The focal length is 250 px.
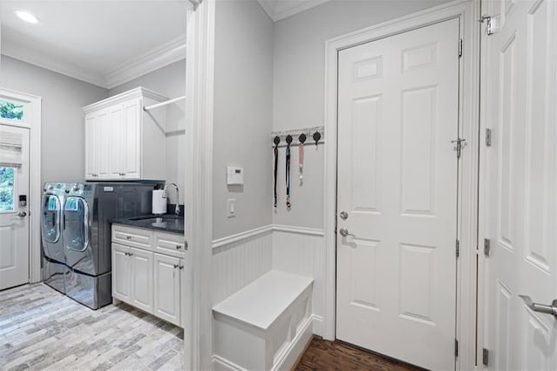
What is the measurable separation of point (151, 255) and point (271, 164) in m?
1.33

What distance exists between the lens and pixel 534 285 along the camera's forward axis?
3.08 ft

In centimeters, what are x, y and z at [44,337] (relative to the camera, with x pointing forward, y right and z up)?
(203, -191, -124)

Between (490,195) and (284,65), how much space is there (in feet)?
5.72

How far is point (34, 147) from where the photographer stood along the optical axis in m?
3.06

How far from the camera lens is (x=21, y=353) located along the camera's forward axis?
1.85 m

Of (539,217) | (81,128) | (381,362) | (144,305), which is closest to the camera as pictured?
(539,217)

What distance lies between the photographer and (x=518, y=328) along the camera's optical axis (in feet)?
3.43

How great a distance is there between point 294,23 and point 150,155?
2.08 metres

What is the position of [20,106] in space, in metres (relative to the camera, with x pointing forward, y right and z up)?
(3.00, -3.11, 0.95)

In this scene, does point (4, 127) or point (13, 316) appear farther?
point (4, 127)

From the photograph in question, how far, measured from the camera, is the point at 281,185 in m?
2.17

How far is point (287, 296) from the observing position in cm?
176

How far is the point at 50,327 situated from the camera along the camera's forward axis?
2160 mm

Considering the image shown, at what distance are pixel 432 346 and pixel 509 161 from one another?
4.18ft

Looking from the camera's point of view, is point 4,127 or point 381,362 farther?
point 4,127

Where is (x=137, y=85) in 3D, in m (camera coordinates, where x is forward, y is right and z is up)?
(3.35, -1.90, 1.35)

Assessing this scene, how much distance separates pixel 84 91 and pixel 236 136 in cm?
312

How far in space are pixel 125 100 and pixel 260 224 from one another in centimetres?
230

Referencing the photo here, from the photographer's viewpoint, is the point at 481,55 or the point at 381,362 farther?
the point at 381,362

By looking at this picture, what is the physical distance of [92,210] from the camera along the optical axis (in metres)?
2.42

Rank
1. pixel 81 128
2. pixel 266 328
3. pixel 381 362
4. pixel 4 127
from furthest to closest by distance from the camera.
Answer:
pixel 81 128
pixel 4 127
pixel 381 362
pixel 266 328

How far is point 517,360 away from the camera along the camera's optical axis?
1044mm
